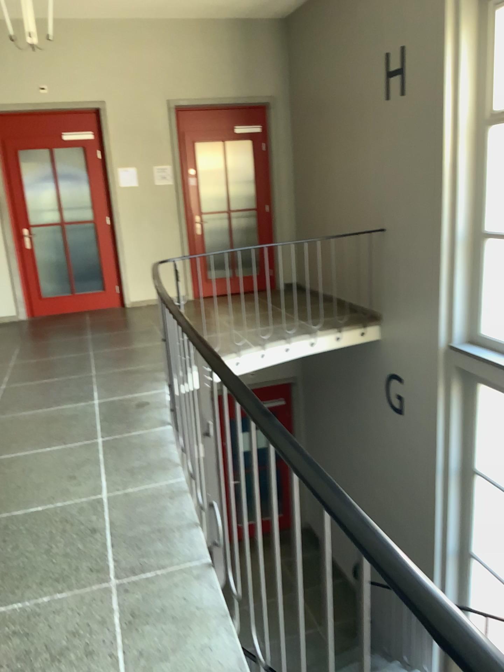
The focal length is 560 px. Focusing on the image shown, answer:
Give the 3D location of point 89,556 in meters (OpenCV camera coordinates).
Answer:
(-0.66, 0.90, 2.29)

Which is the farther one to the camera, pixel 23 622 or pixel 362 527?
pixel 23 622

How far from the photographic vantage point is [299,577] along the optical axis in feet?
3.80

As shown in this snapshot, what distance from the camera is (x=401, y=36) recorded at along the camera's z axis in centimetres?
466

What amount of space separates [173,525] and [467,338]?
3214 millimetres

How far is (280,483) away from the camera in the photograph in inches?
47.9

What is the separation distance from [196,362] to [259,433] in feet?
2.52

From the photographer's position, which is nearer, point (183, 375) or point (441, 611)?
point (441, 611)

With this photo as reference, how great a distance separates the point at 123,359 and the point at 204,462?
2968mm

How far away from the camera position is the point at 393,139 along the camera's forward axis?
4.95m

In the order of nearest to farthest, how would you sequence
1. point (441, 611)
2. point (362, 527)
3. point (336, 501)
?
point (441, 611) → point (362, 527) → point (336, 501)

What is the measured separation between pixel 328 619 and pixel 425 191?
4.20 meters

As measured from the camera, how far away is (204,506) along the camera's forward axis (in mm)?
2258

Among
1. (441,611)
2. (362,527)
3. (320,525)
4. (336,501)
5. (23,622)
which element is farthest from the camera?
(23,622)

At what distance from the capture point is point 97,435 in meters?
3.43

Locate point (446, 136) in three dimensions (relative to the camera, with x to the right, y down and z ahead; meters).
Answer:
(1.49, -1.53, 4.36)

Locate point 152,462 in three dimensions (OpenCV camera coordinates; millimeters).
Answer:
(-545, 693, 3051)

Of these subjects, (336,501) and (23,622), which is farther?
(23,622)

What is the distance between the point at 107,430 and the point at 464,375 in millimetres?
2881

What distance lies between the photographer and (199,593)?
6.71 ft

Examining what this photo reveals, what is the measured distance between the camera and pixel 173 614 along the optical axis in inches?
76.9

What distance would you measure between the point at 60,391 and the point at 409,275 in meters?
3.06

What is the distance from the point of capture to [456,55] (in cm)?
422
